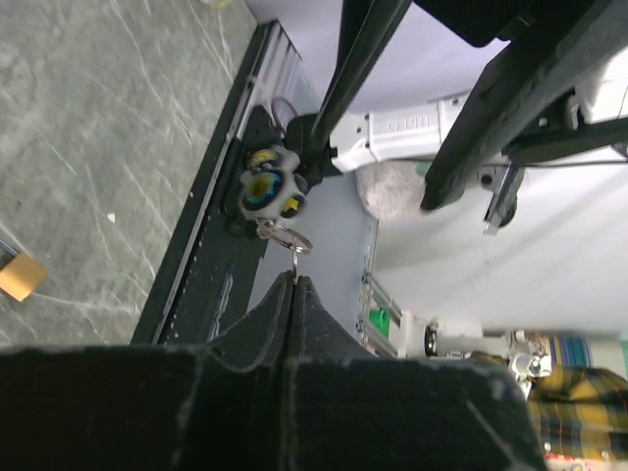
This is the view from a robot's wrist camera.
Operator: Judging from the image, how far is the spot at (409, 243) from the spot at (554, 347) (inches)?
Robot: around 46.8 inches
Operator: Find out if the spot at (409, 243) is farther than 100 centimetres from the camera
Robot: yes
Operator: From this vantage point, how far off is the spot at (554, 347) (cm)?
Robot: around 197.2 centimetres
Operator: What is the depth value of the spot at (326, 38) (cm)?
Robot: around 69.5 centimetres
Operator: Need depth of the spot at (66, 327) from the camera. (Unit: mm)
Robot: around 330 millimetres
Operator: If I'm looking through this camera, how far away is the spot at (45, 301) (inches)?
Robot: around 12.5 inches
